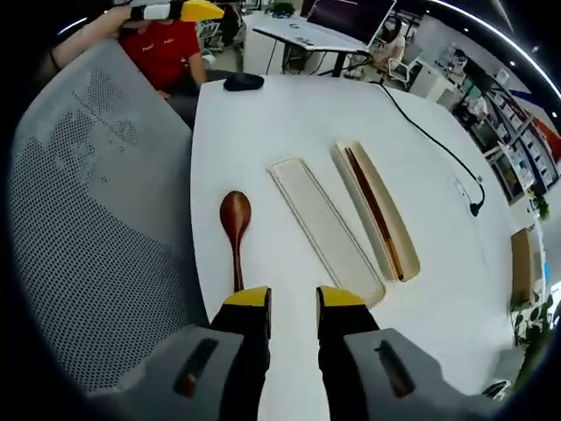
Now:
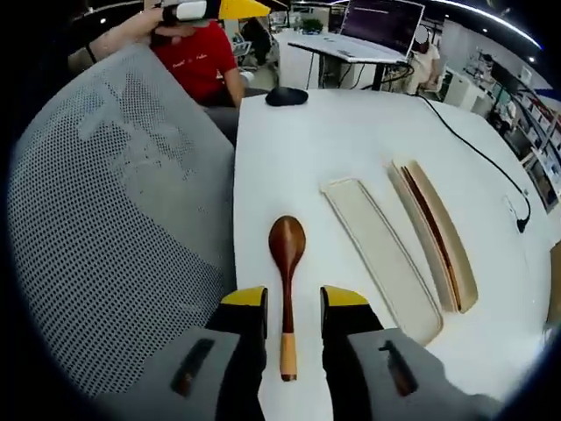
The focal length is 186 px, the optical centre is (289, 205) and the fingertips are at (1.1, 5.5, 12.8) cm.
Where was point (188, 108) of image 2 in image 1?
[150, 97]
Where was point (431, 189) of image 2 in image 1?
[372, 169]
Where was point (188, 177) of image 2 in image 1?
[148, 161]
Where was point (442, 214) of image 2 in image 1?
[382, 191]
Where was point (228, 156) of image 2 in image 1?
[185, 140]
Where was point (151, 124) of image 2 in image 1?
[115, 114]
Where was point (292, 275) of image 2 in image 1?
[239, 243]
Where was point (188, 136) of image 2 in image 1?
[147, 123]
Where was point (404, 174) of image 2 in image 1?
[347, 155]
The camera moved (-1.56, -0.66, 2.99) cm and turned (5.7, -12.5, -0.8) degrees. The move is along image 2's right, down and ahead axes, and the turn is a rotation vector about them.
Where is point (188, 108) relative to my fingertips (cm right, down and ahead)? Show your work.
In image 1: (150, 97)
Lens distortion: too large to triangulate
Depth by eye ≈ 21.0 cm
Right of the camera ≈ -14.4 cm
Down from the camera ≈ -13.9 cm
Offset = (right, down, depth) − fingertips = (-14.4, -13.9, 21.0) − (1.1, 5.5, 12.8) = (-15.5, -19.4, 8.2) cm
Would closing now pinch that exact spot? no
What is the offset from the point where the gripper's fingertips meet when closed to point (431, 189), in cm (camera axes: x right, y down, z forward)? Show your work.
In image 1: (372, 169)
Lens distortion: too large to triangulate
Depth by eye ≈ 20.9 cm
Right of the camera ≈ 20.3 cm
Down from the camera ≈ -2.2 cm
Offset = (right, down, depth) − fingertips = (20.3, -2.2, 20.9) − (1.1, 5.5, 12.8) = (19.2, -7.7, 8.1) cm
Would closing now pinch that exact spot? no
